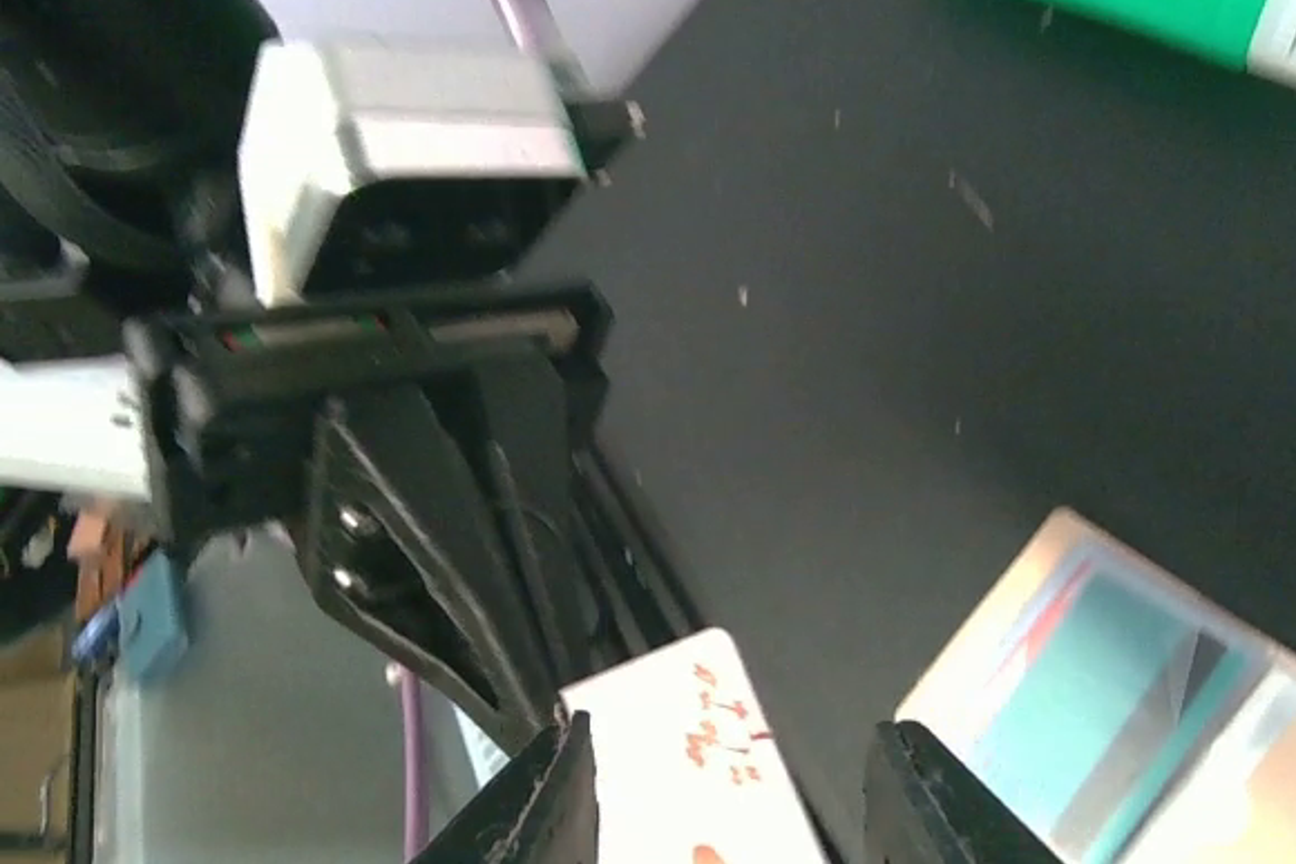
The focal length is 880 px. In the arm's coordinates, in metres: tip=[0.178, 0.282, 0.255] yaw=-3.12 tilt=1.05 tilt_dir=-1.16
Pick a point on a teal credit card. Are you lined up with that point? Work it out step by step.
Teal credit card: pixel (1134, 679)
Going straight down, the gripper lands at: (1166, 858)
Error right in the picture ≈ 0.002 m
Error up in the picture ≈ 0.055 m
Picture right, in the arm's axes = (cos(yaw), sin(yaw)) = (cos(-3.12), sin(-3.12)) = (-1.000, -0.022)
Picture up, in the arm's axes = (-sin(yaw), cos(yaw)) = (0.022, -1.000)
Move = error right * picture right + error up * picture up = 0.002 * (-1.000, -0.022) + 0.055 * (0.022, -1.000) = (-0.001, -0.055) m
New position = tip + move = (0.178, 0.282) + (-0.001, -0.055) = (0.177, 0.227) m
Length of the move = sqrt((-0.001)^2 + (-0.055)^2) = 0.055 m
Lined up (within 0.02 m)? 0.055 >= 0.02, so no
